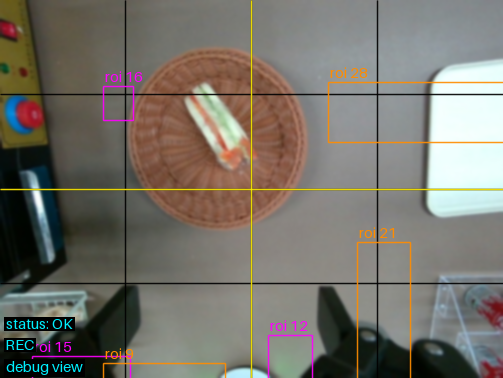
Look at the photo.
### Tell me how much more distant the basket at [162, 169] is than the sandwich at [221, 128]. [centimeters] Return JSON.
{"value_cm": 11}

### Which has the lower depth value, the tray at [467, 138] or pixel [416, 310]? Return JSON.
{"value": "tray at [467, 138]"}

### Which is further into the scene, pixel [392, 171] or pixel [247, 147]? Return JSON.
{"value": "pixel [392, 171]"}

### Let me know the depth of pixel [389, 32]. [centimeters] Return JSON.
{"value_cm": 50}

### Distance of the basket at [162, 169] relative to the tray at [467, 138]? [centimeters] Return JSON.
{"value_cm": 54}

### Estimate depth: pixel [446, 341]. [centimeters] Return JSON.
{"value_cm": 65}

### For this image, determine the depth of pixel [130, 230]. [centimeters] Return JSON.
{"value_cm": 60}

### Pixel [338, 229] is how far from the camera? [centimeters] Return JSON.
{"value_cm": 59}

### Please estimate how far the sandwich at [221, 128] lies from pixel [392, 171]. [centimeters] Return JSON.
{"value_cm": 33}

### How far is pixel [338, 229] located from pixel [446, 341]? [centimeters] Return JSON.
{"value_cm": 36}

